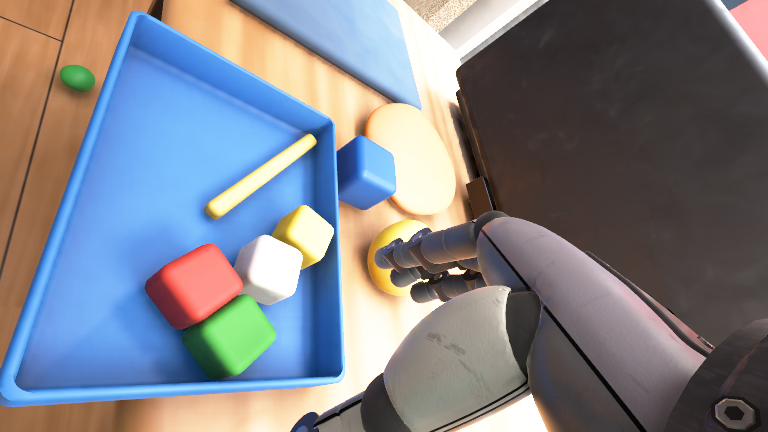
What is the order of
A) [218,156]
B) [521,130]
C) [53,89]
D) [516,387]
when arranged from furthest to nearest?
[53,89] > [521,130] > [218,156] > [516,387]

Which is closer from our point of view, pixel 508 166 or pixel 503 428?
pixel 503 428

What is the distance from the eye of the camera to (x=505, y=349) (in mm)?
72

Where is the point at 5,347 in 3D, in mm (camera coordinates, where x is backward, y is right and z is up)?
(-665, -704, -245)

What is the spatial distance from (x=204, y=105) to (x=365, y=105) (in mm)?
216

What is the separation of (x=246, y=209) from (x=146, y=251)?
0.072 m

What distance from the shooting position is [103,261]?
0.612 feet

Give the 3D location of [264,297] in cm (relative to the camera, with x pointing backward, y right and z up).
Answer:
(-22.6, -7.6, -5.2)

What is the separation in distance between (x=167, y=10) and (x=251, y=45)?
6.9 centimetres

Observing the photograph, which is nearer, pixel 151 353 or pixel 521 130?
pixel 151 353

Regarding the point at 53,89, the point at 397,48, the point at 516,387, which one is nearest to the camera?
the point at 516,387

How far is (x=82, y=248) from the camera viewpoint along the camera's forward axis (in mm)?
182

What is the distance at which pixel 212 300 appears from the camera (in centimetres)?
18.5

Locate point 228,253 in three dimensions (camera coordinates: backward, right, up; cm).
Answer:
(-23.8, -10.3, -2.5)

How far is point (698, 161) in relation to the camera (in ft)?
1.172

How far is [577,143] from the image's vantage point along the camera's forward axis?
0.440 m

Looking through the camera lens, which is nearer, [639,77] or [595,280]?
[595,280]

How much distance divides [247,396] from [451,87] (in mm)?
650

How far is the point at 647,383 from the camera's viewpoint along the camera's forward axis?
0.052 metres

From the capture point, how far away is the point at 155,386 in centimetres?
15.7

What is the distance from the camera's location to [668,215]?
36.5 centimetres

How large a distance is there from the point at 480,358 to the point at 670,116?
44.0 centimetres

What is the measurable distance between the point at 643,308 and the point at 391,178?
273 mm
